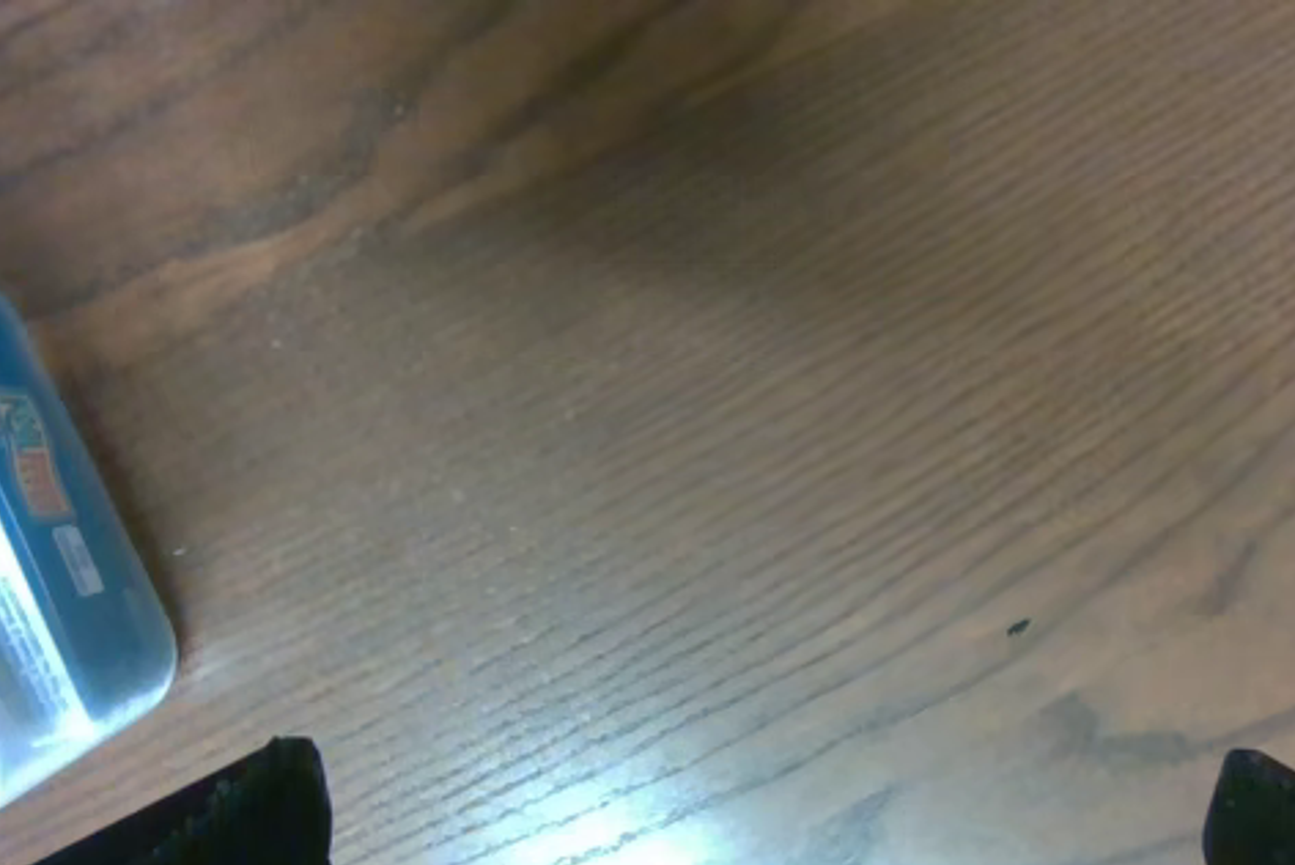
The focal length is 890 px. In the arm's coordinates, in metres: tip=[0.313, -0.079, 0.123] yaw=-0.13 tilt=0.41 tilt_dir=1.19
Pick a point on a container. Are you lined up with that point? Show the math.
Container: at (34, 627)
Going straight down, the gripper lands at: (711, 610)
Offset right in the image ~ -0.141 m
Offset up in the image ~ 0.002 m
Image right, in the arm's axes = (cos(yaw), sin(yaw)) = (cos(-0.13), sin(-0.13)) = (0.992, -0.130)
Image up, in the arm's axes = (-sin(yaw), cos(yaw)) = (0.130, 0.992)
Move = offset right * image right + offset up * image up = -0.141 * (0.992, -0.130) + 0.002 * (0.130, 0.992) = (-0.140, 0.020) m
Goal = tip + move = (0.313, -0.079) + (-0.140, 0.020) = (0.173, -0.059) m
Distance to move = sqrt((-0.140)**2 + 0.020**2) = 0.141 m
Lined up (within 0.02 m)? 0.141 >= 0.02, so no
